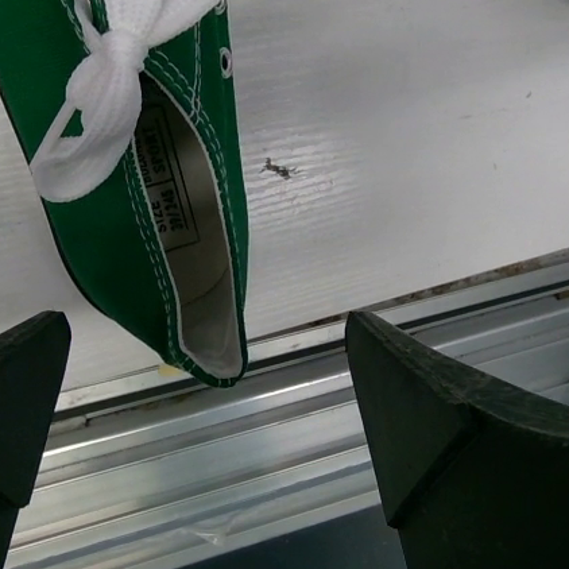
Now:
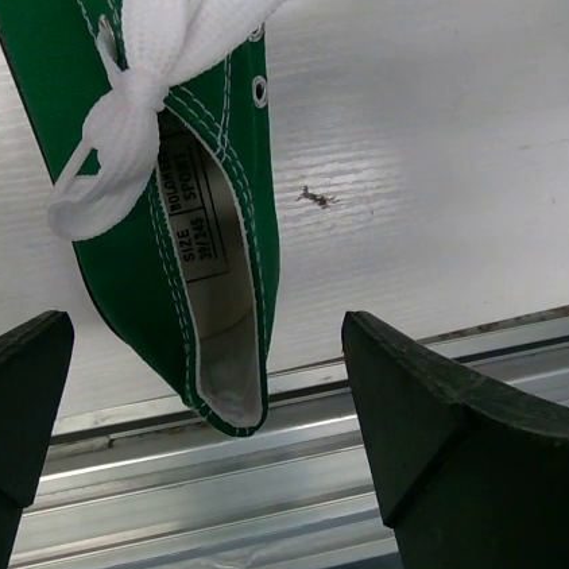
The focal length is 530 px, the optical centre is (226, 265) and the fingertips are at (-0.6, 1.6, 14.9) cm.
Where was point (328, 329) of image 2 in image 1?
[294, 296]
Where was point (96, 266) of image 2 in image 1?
[73, 237]
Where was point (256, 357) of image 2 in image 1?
[234, 312]
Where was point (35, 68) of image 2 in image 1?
[5, 41]
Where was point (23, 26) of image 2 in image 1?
out of view
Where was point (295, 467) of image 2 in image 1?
[270, 432]
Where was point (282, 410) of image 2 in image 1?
[252, 380]
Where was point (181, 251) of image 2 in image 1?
[154, 220]
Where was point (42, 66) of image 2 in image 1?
[13, 39]
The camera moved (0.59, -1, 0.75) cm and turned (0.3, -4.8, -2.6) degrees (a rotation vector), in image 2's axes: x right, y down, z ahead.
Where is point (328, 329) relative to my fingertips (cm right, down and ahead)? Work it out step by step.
Match in image 1: (294, 296)
Lens distortion: small
Without the rotation = (294, 296) rotated by (-0.3, 4.8, 2.6) degrees = (338, 303)
Shift in y = 303 - 329 = -26 px
Pixels from centre = 303 - 265 = 38 px
Depth = (focal length * move down - pixels from centre * move ahead) / shift = (530 * (-1) - 38 * 0.75) / (-26) = (-530 - 28.5) / (-26) = -558.5 / (-26) = 21.5 cm
Right of the camera = (x - centre x) * depth / focal length = (328 - 226) * 21.5 / 530 = 4.1 cm
Down from the camera = (y - centre y) * depth / focal length = (329 - 265) * 21.5 / 530 = 2.6 cm
From the fingertips = (right, down, depth) - fingertips = (4.1, 2.6, 21.5) - (-0.6, 1.6, 14.9) = (4.7, 1.0, 6.6) cm
Between the fingers? no
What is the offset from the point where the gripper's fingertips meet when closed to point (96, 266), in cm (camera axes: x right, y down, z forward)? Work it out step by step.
Match in image 1: (73, 237)
Lens distortion: small
Without the rotation = (73, 237) rotated by (-0.3, 4.8, 2.6) degrees = (121, 235)
Shift in y = 235 - 266 = -31 px
Pixels from centre = 235 - 265 = -30 px
Depth = (focal length * move down - pixels from centre * move ahead) / shift = (530 * (-1) - (-30) * 0.75) / (-31) = (-530 - (-22.5)) / (-31) = -507.5 / (-31) = 16.4 cm
Right of the camera = (x - centre x) * depth / focal length = (96 - 226) * 16.4 / 530 = -4.0 cm
Down from the camera = (y - centre y) * depth / focal length = (266 - 265) * 16.4 / 530 = 0.0 cm
From the fingertips = (right, down, depth) - fingertips = (-4.0, 0.0, 16.4) - (-0.6, 1.6, 14.9) = (-3.4, -1.6, 1.5) cm
Between the fingers? no
